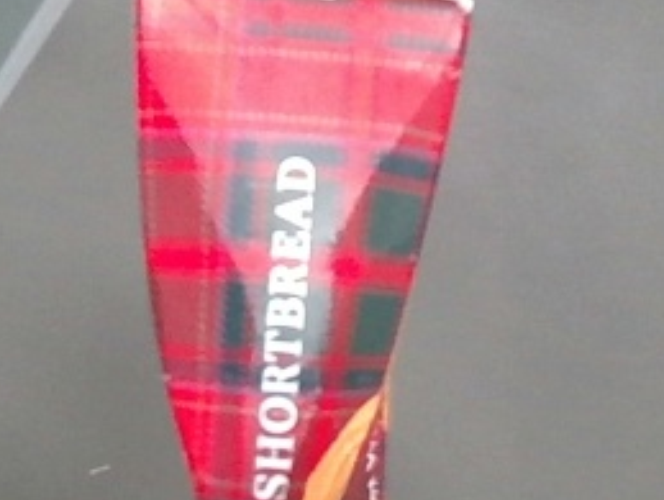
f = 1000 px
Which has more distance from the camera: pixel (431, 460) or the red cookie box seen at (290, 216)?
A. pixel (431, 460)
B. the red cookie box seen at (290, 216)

A.

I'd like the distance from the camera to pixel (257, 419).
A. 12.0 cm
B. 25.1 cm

A.

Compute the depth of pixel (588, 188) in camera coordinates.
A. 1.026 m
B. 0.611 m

B.

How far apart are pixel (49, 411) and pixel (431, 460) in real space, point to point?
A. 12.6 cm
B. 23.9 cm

B.

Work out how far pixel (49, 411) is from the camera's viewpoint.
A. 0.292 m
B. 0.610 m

B.

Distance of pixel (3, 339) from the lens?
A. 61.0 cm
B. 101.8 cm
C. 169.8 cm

A.

